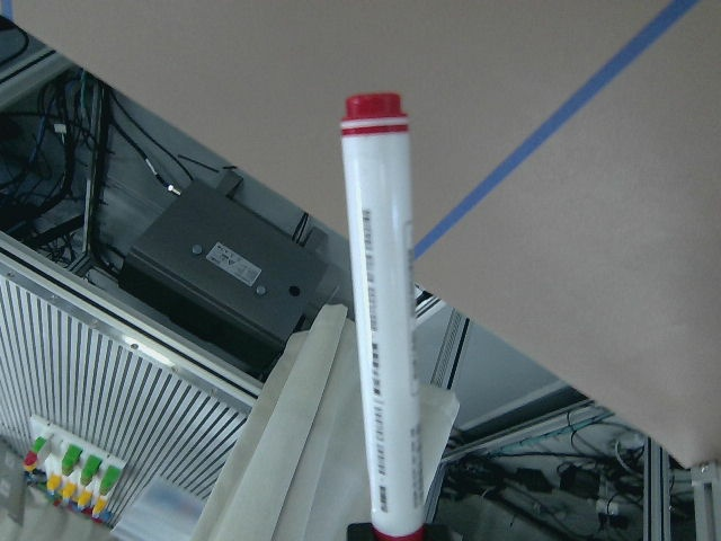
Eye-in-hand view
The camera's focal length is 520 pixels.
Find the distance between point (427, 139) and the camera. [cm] 38.5 centimetres.
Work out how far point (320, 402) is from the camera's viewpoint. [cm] 94.3 centimetres.
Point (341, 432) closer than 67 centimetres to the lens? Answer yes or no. No.
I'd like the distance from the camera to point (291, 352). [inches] 41.8 inches.
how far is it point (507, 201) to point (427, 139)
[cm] 7.8 centimetres.
